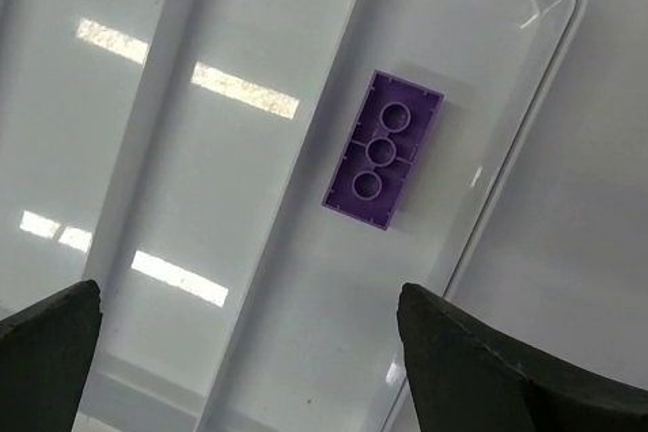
> Hit the white tray at column 151, row 71 from its right side, as seen in the image: would it move toward the picture's middle?
no
> If horizontal pixel positions are counted from the image's right edge, is the purple plastic brick at column 398, row 109's value smaller or larger than the gripper's?
smaller
